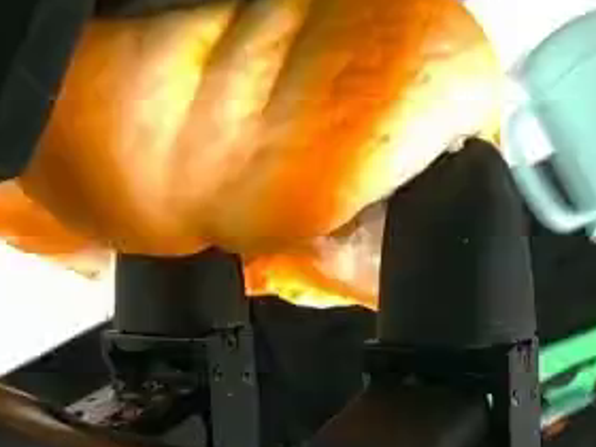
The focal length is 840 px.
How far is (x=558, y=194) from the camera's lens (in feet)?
1.33

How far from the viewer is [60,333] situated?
0.47 m

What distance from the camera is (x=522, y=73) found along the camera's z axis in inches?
16.76

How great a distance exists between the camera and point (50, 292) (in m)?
0.42

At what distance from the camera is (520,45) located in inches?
16.14

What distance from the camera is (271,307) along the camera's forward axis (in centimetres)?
80.2

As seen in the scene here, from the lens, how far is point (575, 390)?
4.381 feet

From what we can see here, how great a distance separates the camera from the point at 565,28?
16.10 inches
